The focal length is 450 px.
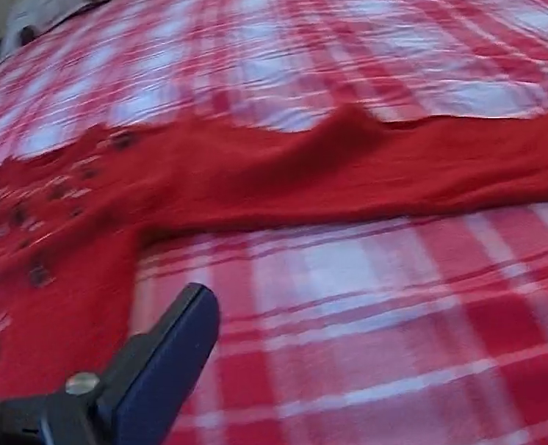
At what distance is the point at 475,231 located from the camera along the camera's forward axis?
237 millimetres

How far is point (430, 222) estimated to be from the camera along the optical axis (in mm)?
252

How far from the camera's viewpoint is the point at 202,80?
47.9cm

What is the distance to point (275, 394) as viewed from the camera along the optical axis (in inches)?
8.01

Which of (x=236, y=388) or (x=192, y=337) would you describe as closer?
(x=192, y=337)

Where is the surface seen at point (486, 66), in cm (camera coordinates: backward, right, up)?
(-37.1, 19.7, 14.6)

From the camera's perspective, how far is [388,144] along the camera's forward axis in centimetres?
31.8

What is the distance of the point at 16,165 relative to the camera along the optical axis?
0.434 m

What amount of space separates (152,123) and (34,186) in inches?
5.38

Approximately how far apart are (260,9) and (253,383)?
0.561 meters

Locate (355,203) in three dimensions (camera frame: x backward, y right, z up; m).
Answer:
(-0.275, 0.050, 0.011)

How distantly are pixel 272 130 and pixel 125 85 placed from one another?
26.5 cm

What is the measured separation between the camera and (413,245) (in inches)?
9.56

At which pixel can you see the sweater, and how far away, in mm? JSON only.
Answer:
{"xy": [26, 241], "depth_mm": 337}

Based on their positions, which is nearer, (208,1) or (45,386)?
(45,386)

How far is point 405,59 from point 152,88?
28.9 cm

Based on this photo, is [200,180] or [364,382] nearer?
[364,382]

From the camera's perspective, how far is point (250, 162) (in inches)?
12.89
